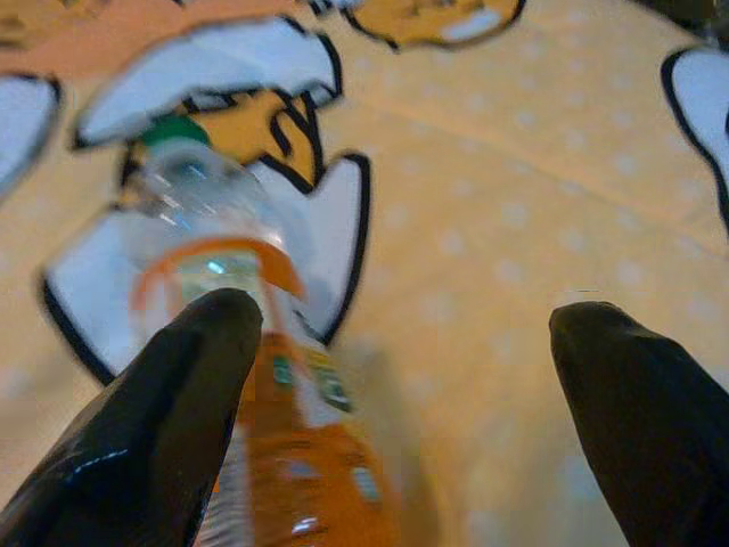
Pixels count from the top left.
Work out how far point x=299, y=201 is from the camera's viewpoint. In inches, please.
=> About 7.2in.
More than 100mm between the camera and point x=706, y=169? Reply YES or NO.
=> YES
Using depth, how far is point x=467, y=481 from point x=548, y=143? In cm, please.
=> I get 14.4cm.
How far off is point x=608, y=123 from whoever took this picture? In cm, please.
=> Point x=608, y=123 sits about 20.3cm away.
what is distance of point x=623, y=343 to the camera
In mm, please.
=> That's 77mm.
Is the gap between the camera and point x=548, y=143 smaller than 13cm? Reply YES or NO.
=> NO
